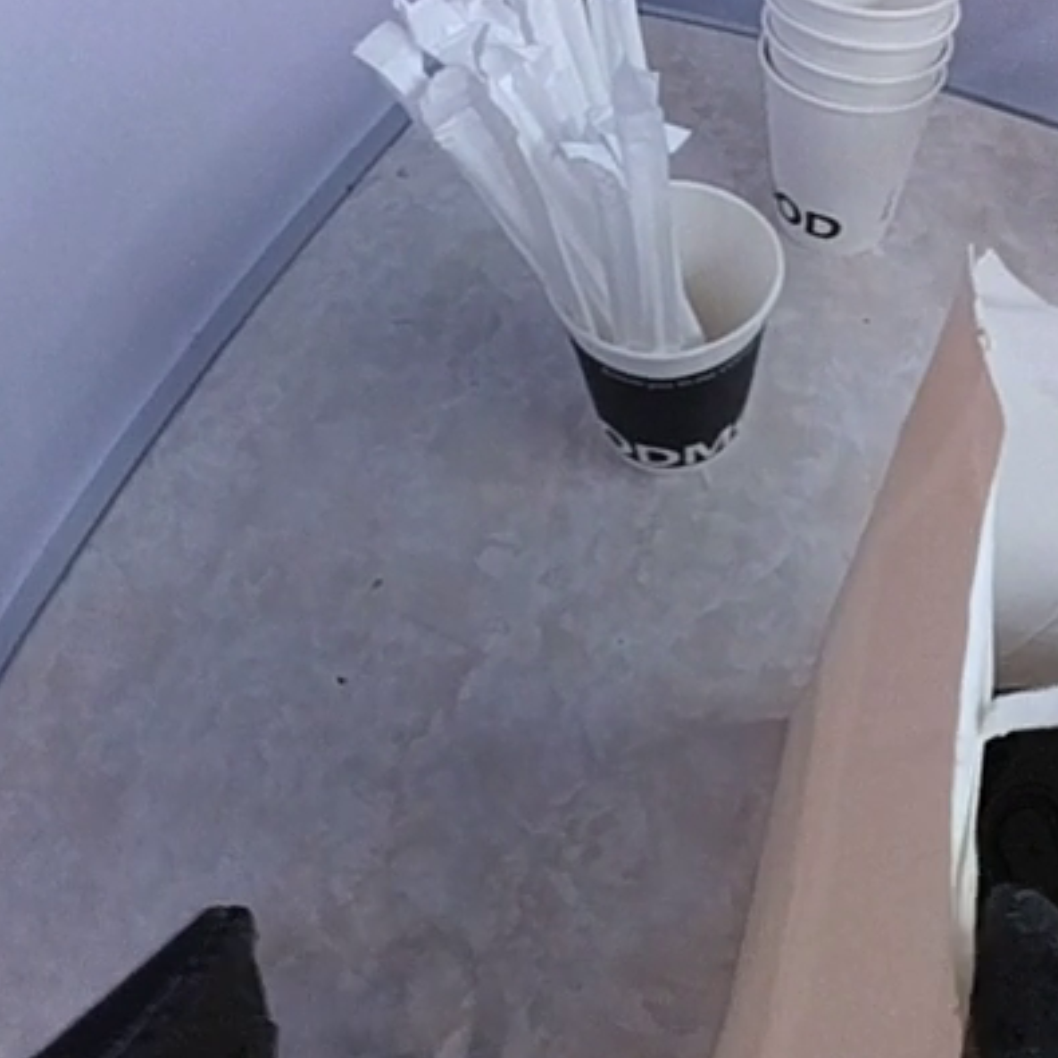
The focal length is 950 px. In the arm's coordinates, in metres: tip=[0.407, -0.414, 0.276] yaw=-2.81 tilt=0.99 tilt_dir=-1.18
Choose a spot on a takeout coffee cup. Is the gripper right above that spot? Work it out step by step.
Takeout coffee cup: pixel (673, 408)
Spot straight below the gripper: (690, 986)
Offset right in the image: about 0.006 m
Offset up in the image: about 0.208 m
Image right, in the arm's axes = (cos(yaw), sin(yaw)) = (cos(-2.81), sin(-2.81)) = (-0.946, -0.326)
Image up, in the arm's axes = (-sin(yaw), cos(yaw)) = (0.326, -0.946)
Move = offset right * image right + offset up * image up = 0.006 * (-0.946, -0.326) + 0.208 * (0.326, -0.946) = (0.062, -0.199) m
Target = tip + move = (0.407, -0.414) + (0.062, -0.199) = (0.469, -0.613) m
Length of the move = sqrt(0.062^2 + (-0.199)^2) = 0.208 m
Lined up (within 0.02 m)? 0.208 >= 0.02, so no
